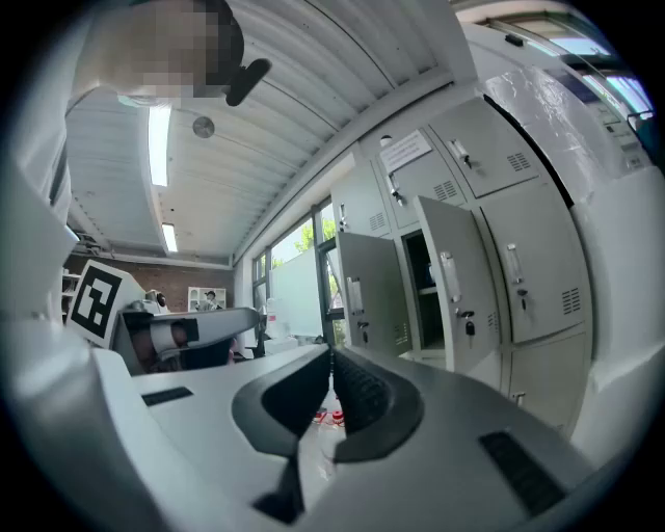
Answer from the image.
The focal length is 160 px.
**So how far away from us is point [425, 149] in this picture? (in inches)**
That's 19.5 inches.

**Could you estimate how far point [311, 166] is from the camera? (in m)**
Maybe 1.710 metres.

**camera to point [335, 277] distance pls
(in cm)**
Around 204.2 centimetres.

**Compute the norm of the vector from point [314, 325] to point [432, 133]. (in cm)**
Estimated: 226.1 centimetres.

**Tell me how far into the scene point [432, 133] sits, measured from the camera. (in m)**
Somewhere near 0.472 metres.

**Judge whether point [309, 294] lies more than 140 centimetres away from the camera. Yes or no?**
yes

